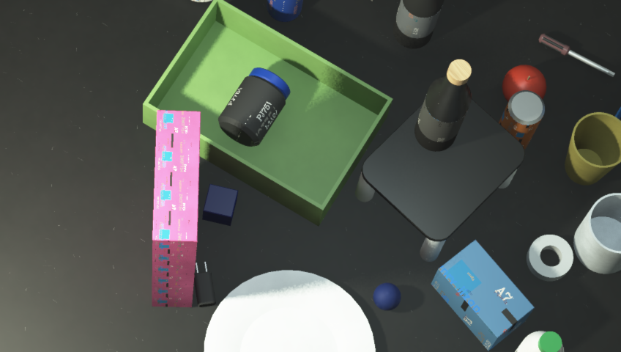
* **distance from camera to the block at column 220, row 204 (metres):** 2.79
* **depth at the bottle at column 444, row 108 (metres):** 2.63
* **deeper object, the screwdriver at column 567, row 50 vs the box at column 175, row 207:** screwdriver
